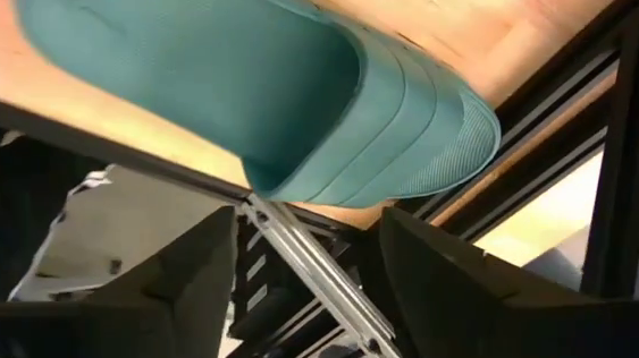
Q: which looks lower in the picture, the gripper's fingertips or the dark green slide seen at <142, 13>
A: The gripper's fingertips are lower in the picture.
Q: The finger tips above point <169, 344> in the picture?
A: Yes.
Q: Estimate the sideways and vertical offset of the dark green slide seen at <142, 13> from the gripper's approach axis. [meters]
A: You'd move 0.081 m to the left and 0.059 m up.
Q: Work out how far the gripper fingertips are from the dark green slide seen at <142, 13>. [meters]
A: 0.142 m in a straight line.
